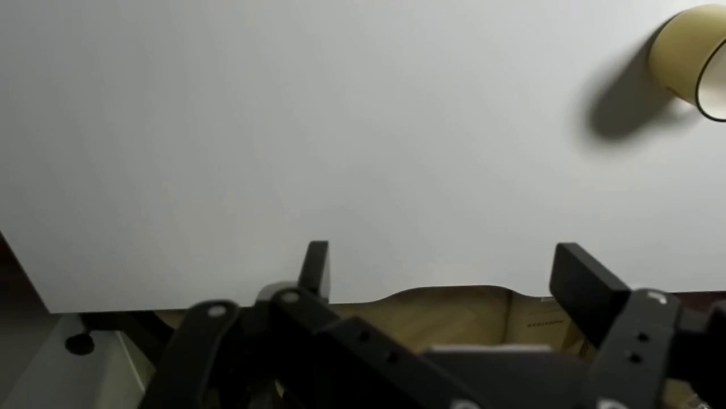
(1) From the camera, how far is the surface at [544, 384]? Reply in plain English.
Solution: Depth: 8.6 cm.
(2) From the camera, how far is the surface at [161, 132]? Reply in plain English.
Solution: Depth: 46.7 cm.
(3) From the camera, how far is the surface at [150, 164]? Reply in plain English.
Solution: Depth: 49.0 cm.
